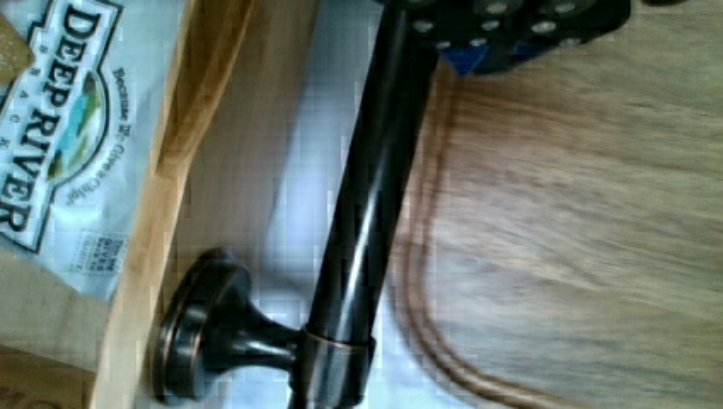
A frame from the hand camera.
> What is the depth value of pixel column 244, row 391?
About 254 mm
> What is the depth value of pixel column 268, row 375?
About 251 mm
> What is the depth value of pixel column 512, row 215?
About 235 mm
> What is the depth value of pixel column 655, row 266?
About 229 mm
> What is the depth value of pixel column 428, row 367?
About 241 mm
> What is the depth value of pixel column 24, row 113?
About 220 mm
